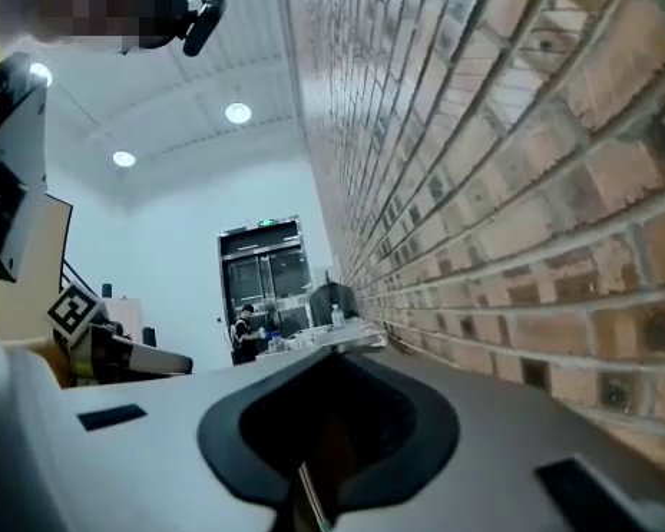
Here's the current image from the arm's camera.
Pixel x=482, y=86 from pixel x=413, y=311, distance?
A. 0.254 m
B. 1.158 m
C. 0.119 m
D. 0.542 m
D. 0.542 m
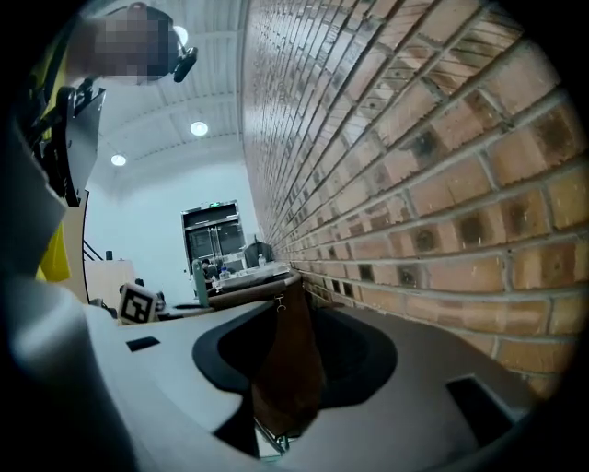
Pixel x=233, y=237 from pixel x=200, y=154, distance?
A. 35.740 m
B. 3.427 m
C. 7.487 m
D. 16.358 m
B. 3.427 m
